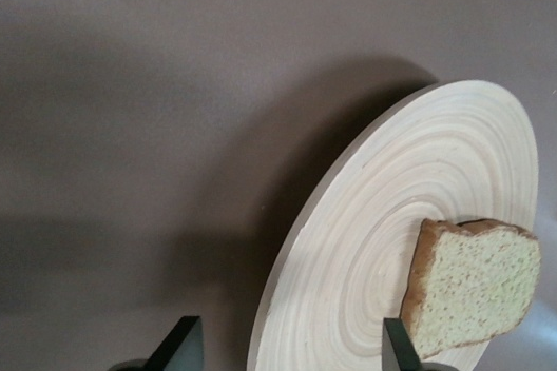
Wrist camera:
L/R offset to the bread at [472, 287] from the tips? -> Right by 0.140 metres
